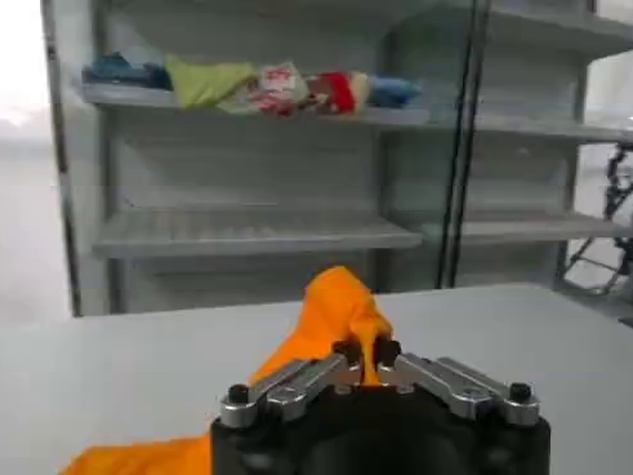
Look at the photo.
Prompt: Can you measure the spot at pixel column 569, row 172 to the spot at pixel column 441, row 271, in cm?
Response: 95.8 cm

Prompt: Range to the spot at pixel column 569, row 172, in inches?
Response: 68.9 in

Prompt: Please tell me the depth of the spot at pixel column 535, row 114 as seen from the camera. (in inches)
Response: 63.6 in

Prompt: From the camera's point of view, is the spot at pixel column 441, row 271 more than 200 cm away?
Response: no

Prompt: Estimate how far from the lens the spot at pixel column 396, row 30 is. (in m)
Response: 1.401 m

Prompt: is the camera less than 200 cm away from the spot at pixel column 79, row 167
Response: yes

